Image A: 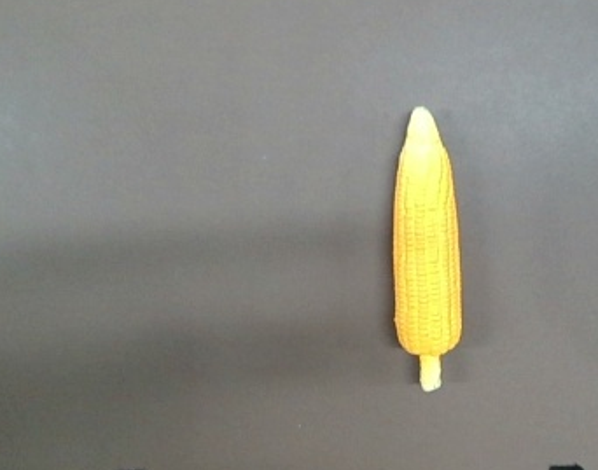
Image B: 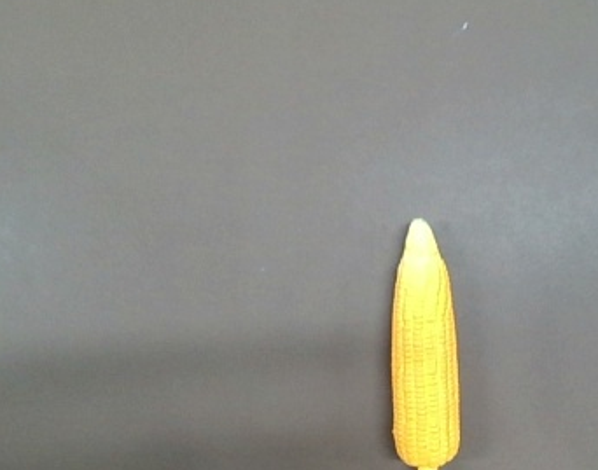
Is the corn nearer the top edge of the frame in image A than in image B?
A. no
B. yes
B
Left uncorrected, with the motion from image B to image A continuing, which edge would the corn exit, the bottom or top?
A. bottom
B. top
B
